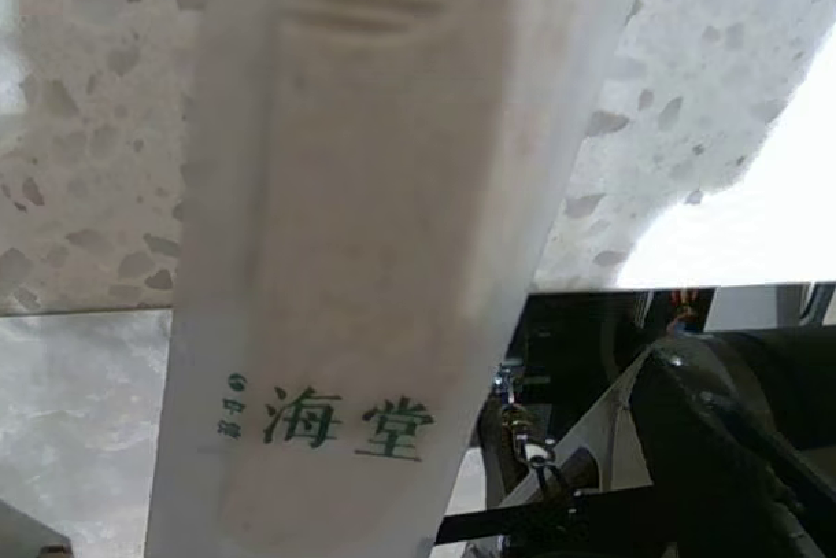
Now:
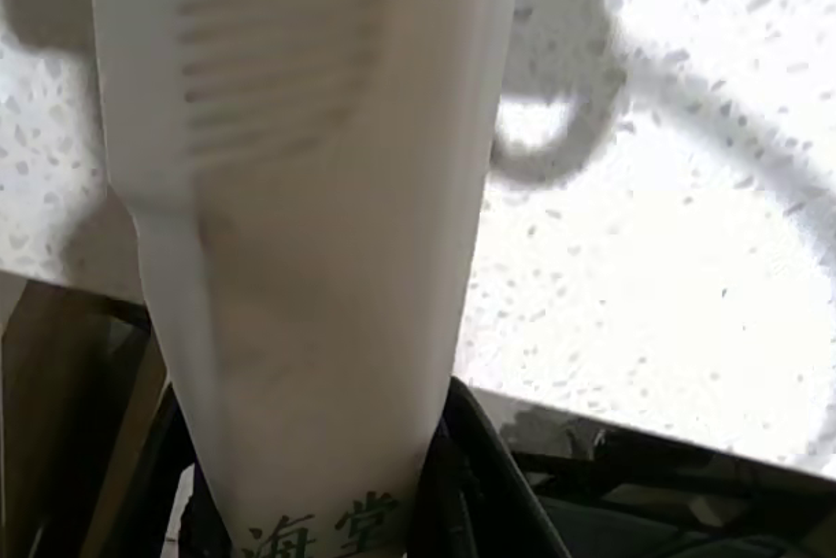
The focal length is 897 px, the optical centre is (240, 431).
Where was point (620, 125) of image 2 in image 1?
out of view
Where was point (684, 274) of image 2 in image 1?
out of view
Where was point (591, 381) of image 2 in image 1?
out of view
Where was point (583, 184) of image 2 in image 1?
out of view
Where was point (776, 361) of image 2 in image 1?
out of view
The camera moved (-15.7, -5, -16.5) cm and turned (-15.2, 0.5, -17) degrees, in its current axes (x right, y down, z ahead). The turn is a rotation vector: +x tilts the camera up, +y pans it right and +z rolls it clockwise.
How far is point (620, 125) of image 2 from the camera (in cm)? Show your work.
Same point in image 1: out of view, so can't triangulate
Estimated depth ≈ 18.8 cm
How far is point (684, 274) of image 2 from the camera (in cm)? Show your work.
Same point in image 1: out of view, so can't triangulate
Estimated depth ≈ 21.4 cm
